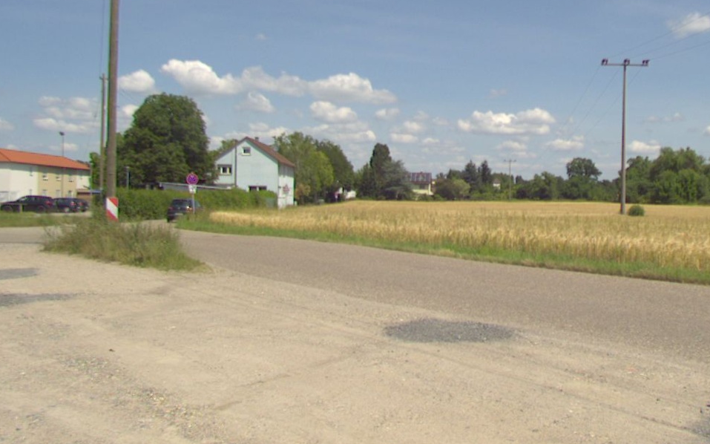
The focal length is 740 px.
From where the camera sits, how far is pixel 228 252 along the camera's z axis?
60.5ft

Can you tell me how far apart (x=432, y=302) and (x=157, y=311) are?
3.52m

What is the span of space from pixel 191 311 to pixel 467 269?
5606mm

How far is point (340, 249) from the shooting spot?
1847 cm

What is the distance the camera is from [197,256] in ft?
57.2

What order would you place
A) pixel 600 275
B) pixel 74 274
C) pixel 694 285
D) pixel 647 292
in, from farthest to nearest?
pixel 74 274
pixel 600 275
pixel 694 285
pixel 647 292

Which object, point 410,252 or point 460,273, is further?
point 410,252

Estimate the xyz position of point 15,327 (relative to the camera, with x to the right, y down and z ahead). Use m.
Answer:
(-3.73, 1.12, 8.88)

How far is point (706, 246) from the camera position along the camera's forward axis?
13.0 m

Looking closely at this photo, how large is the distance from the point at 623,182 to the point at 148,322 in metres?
54.7

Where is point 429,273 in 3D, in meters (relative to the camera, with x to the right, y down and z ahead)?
(1.34, 0.88, 13.00)

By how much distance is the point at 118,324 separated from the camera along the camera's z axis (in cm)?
892

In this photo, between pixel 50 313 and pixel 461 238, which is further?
pixel 461 238

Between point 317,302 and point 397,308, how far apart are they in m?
1.30

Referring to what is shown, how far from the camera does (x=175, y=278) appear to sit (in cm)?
1359

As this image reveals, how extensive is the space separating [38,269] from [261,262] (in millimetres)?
4127

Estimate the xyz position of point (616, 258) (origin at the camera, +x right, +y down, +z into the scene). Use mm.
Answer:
(5256, 710, 14319)

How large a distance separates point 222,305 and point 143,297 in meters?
1.53

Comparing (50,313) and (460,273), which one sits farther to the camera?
(460,273)

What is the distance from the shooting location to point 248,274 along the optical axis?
45.4 ft

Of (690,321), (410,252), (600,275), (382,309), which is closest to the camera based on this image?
(690,321)

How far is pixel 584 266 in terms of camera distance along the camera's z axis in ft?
43.4

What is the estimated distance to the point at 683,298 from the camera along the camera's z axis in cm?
947
